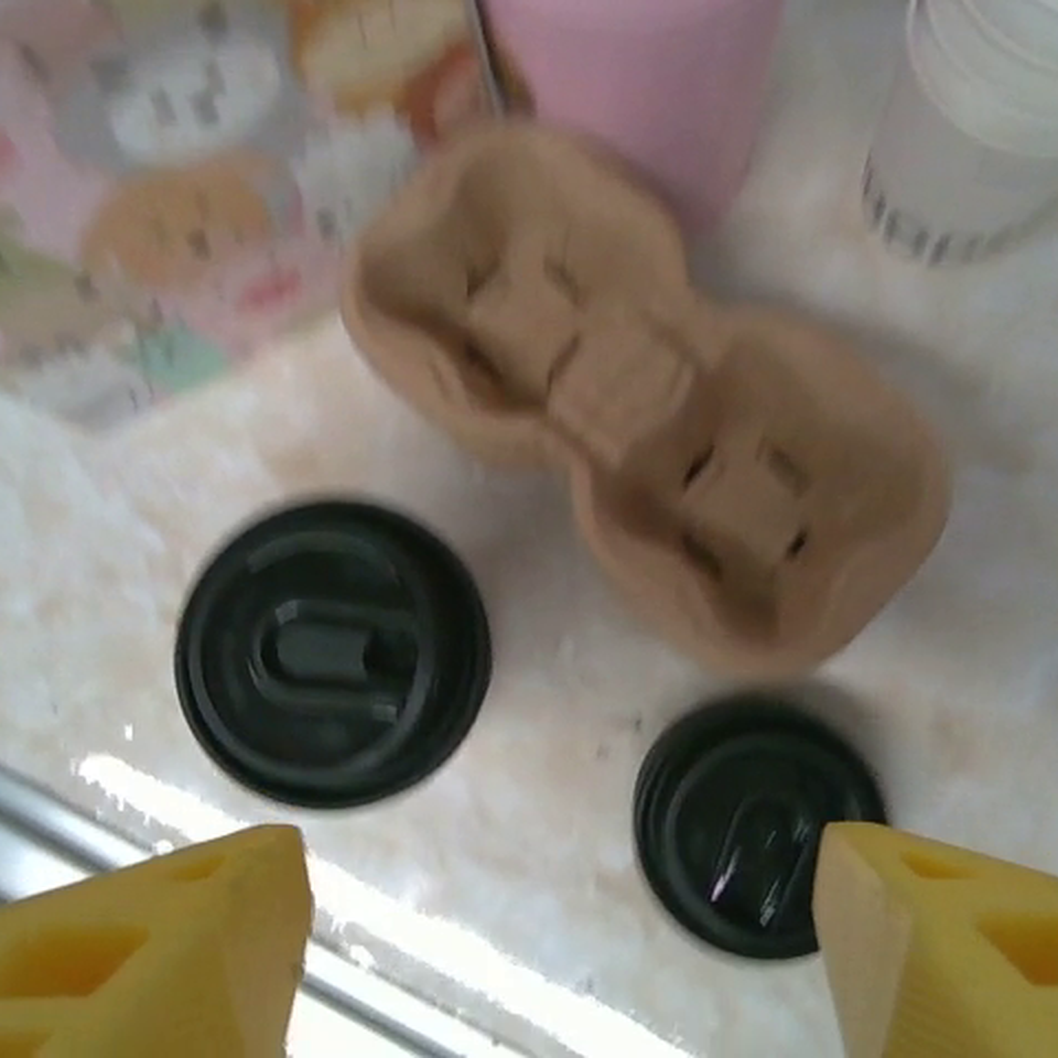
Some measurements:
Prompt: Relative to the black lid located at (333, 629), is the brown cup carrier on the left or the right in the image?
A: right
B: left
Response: A

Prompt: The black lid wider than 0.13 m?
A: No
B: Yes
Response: A

